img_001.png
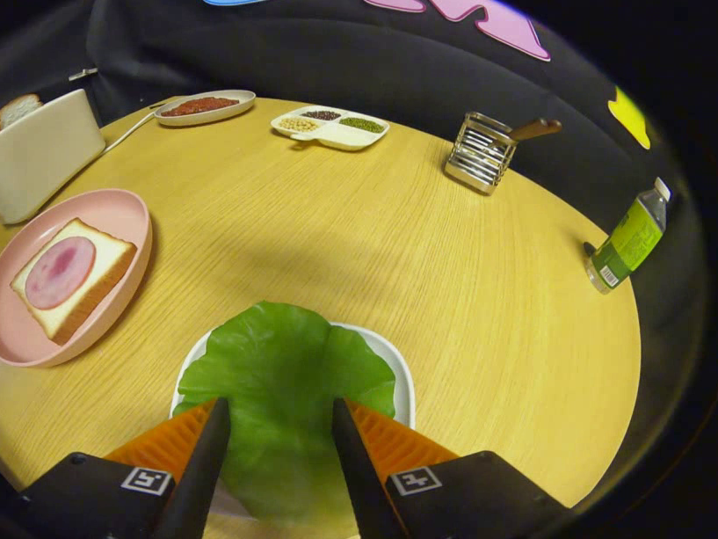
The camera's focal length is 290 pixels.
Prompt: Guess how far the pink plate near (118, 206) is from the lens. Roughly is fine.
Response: Estimated at 203 millimetres.

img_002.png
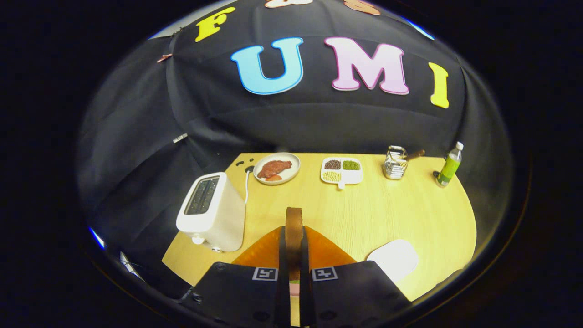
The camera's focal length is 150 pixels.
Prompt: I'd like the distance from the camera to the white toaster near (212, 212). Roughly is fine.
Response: 272 millimetres from the camera.

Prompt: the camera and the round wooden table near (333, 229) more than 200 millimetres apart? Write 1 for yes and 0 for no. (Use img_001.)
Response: 1

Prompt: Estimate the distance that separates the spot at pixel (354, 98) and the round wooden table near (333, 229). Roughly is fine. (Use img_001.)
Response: approx 440 millimetres

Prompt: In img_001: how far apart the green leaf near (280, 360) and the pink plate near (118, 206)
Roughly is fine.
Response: Close to 237 millimetres.

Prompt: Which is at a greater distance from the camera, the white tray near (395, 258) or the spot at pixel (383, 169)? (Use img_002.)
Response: Looks like the spot at pixel (383, 169).

